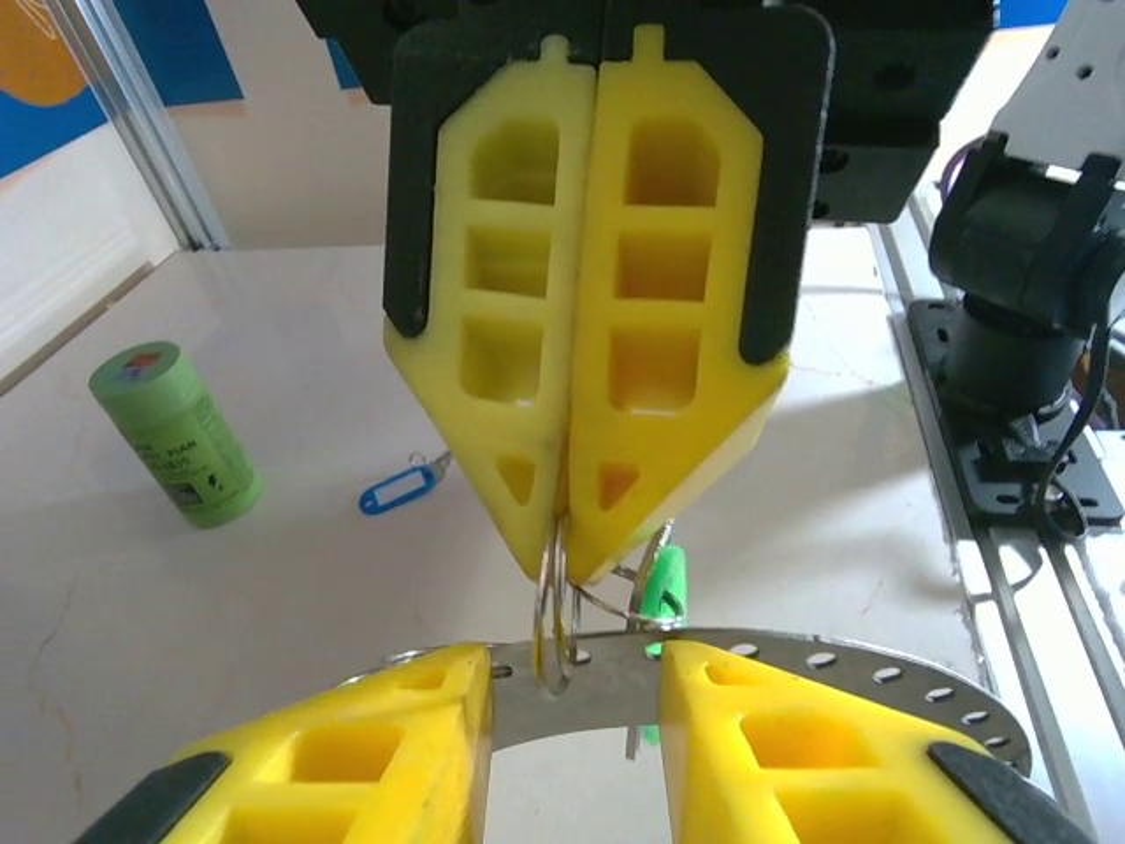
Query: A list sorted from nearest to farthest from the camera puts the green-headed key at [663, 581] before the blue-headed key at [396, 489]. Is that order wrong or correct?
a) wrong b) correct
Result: b
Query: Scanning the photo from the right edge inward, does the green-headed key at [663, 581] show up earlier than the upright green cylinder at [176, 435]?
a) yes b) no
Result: a
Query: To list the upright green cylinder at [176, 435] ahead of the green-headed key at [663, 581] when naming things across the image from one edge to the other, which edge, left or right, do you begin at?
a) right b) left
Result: b
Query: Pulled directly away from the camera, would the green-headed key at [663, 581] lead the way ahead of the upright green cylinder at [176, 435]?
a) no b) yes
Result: a
